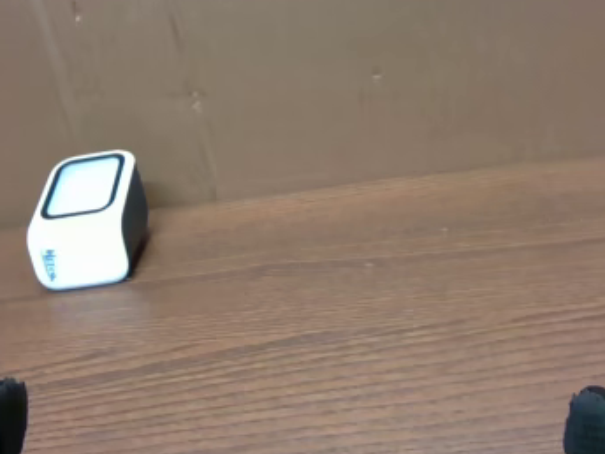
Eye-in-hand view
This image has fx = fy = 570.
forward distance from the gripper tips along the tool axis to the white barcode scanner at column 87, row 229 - 37.6cm
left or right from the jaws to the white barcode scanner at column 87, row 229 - left
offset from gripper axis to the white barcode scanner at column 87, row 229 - 18.7cm to the left / 15.9cm down
